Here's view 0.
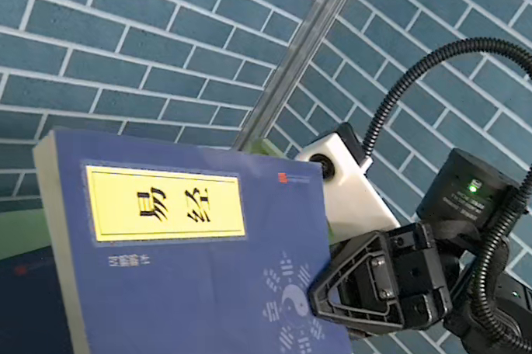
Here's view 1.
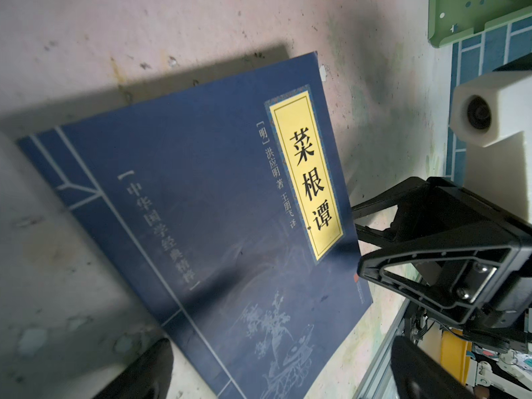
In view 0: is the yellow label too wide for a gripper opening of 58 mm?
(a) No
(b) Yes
a
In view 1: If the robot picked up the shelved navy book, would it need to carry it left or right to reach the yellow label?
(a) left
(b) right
b
